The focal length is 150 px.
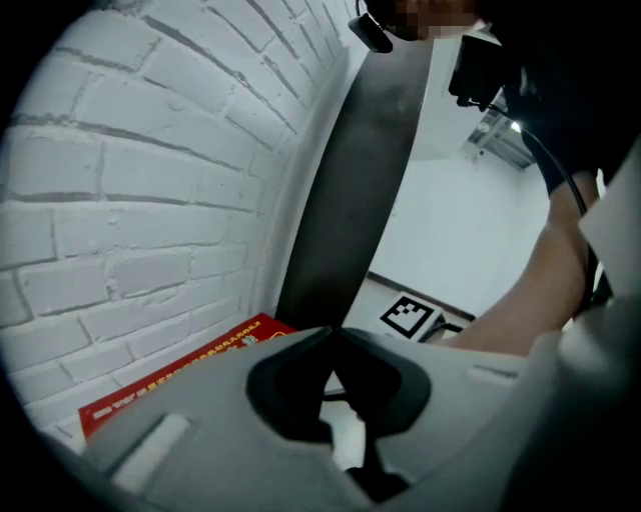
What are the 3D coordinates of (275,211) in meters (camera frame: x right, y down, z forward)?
(-0.105, -0.099, 0.323)

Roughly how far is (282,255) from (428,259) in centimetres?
321.6

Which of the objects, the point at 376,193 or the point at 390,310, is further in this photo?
the point at 376,193

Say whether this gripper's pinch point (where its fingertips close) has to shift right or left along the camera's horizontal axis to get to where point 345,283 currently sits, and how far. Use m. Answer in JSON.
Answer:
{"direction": "right", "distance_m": 0.047}

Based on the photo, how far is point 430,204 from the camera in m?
2.635

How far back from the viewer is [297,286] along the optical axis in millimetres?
406

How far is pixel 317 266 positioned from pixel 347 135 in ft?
1.117

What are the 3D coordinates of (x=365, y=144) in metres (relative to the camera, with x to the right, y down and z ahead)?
(0.100, -0.263, 0.304)

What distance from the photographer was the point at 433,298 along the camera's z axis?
2.682 metres

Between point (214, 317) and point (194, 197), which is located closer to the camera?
point (194, 197)

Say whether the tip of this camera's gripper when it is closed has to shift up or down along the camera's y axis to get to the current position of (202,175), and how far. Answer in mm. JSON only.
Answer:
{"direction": "up", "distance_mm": 165}

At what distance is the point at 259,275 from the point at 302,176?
0.264 meters

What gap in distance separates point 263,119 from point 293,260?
1.051ft

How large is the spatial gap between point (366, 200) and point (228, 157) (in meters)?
0.279

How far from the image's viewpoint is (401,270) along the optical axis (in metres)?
2.905

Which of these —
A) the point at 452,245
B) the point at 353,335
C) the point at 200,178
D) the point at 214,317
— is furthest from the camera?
the point at 452,245

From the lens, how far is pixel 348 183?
1.084ft

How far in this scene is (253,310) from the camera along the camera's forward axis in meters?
0.382

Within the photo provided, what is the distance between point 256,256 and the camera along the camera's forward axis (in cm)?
33.3

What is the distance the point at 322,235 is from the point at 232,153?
0.251 m

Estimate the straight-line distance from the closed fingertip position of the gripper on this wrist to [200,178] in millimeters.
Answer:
245

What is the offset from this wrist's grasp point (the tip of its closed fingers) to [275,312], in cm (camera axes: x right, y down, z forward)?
(-16.1, 13.4, 35.6)

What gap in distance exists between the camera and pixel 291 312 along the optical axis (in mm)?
422

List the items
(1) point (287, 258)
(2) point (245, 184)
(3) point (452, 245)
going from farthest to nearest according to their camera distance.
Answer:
(3) point (452, 245), (1) point (287, 258), (2) point (245, 184)

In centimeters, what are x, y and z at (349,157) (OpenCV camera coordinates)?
(6.3, -23.4, 32.1)

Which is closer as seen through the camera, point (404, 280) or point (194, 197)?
point (194, 197)

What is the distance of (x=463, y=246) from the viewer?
7.885 ft
